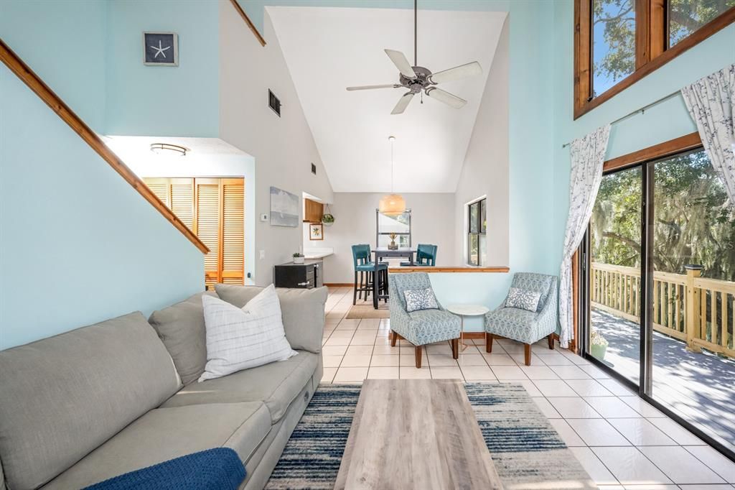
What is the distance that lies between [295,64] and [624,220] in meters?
4.53

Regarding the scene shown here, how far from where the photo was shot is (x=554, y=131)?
3672mm

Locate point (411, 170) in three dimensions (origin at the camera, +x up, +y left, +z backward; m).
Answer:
(1.69, -1.00, -6.90)

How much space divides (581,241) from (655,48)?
5.74ft

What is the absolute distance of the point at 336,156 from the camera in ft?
21.2

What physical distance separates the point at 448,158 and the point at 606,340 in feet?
14.2

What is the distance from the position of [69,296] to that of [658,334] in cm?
396

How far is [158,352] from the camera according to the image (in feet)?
5.42

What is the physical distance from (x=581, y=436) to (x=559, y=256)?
2.09 meters

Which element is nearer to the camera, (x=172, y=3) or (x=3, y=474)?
(x=3, y=474)

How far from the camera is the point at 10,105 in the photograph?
4.38 ft

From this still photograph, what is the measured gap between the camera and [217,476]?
1118 mm

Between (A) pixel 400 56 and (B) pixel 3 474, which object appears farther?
(A) pixel 400 56

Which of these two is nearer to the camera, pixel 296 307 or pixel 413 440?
pixel 413 440

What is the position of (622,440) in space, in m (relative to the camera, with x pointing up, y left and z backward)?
(-1.29, -1.68, -2.00)

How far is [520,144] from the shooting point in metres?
3.71

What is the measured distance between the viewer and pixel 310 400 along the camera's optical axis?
240 centimetres

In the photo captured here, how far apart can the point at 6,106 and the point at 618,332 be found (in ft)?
14.8

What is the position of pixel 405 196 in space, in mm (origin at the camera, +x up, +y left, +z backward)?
(1275, -1010, -7980)

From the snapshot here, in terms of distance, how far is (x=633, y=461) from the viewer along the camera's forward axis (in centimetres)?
182

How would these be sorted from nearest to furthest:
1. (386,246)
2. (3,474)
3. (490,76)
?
(3,474)
(490,76)
(386,246)

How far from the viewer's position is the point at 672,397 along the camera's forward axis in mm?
2299

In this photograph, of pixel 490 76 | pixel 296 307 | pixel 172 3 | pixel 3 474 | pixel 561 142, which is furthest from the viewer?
pixel 490 76
